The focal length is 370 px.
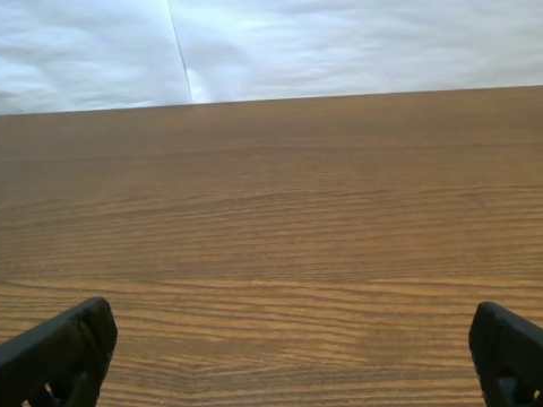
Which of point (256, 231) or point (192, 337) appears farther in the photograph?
point (256, 231)

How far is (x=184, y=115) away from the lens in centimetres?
58.8

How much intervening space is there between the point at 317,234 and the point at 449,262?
0.115m

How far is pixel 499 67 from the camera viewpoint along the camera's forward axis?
52.2 cm

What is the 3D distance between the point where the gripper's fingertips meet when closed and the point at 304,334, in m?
0.176

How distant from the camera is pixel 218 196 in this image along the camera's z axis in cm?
40.7

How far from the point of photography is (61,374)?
0.263 feet

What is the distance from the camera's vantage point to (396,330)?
9.94 inches

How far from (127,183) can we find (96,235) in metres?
0.091

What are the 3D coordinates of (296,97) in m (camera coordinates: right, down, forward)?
(0.042, -0.170, 0.594)

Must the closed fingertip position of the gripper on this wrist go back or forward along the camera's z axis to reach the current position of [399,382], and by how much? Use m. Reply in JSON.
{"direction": "forward", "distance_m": 0.126}

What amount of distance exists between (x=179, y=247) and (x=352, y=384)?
0.649 feet

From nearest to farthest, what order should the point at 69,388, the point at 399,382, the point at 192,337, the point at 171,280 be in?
the point at 69,388, the point at 399,382, the point at 192,337, the point at 171,280

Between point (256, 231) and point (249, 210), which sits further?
point (249, 210)

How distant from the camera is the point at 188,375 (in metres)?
0.246

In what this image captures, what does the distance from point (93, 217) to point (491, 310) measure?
40.2 cm

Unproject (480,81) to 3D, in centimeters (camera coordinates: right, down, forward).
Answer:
(31.5, -18.4, 53.8)

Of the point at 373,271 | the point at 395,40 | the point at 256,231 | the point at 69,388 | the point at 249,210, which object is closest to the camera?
the point at 69,388

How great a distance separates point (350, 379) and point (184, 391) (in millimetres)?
106

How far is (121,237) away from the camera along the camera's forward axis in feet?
1.220

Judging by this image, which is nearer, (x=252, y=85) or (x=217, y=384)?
(x=217, y=384)

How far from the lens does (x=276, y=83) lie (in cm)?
58.6

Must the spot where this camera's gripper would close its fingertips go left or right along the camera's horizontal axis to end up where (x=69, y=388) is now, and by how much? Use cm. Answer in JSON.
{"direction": "left", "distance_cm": 5.3}

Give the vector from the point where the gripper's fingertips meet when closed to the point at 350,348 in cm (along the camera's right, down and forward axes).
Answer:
(4.8, 6.9, 15.0)

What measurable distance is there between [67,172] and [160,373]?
34.4 centimetres

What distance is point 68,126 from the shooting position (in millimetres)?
613

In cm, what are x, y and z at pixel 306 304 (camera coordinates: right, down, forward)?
(2.7, 7.7, 28.0)
